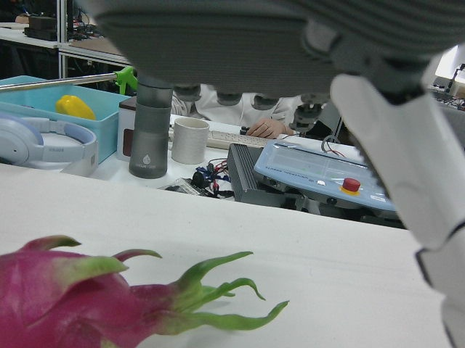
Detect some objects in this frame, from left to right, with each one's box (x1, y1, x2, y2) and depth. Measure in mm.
1. pink dragon fruit: [0, 236, 288, 348]; 177 mm
2. light blue plastic bin: [0, 75, 129, 162]; 855 mm
3. white headphones: [0, 112, 98, 175]; 494 mm
4. yellow object: [55, 95, 96, 120]; 772 mm
5. dark gray bottle: [129, 72, 173, 178]; 688 mm
6. white keyboard: [169, 128, 269, 149]; 929 mm
7. white mug: [171, 117, 209, 164]; 775 mm

